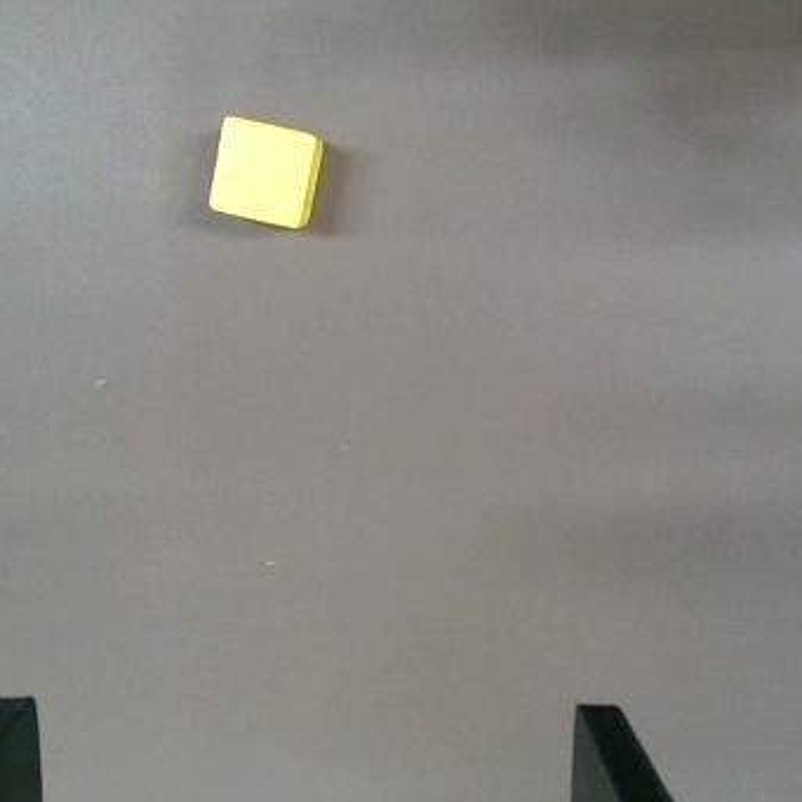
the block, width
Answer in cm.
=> I'd put it at 5.6 centimetres.
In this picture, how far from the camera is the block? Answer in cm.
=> I'd estimate 48.0 centimetres.
